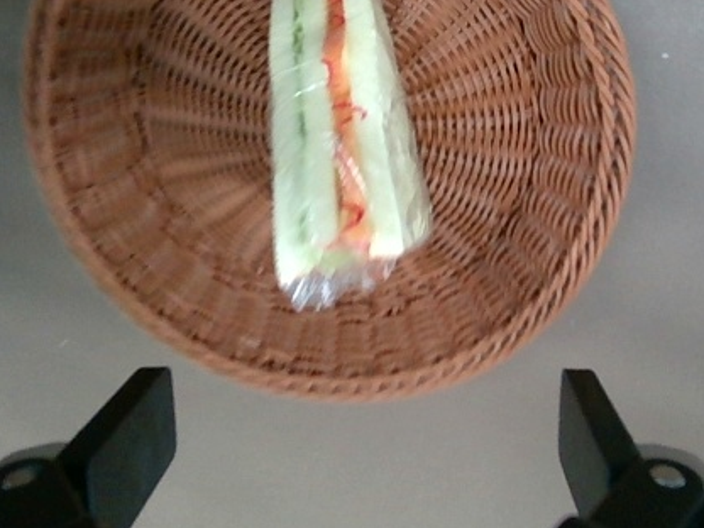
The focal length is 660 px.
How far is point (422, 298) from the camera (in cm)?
37.8
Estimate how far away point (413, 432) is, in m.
0.431
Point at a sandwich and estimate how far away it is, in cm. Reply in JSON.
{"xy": [341, 132], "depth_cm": 26.3}
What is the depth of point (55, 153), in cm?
32.8
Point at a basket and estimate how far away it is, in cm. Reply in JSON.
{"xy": [131, 92], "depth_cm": 35.3}
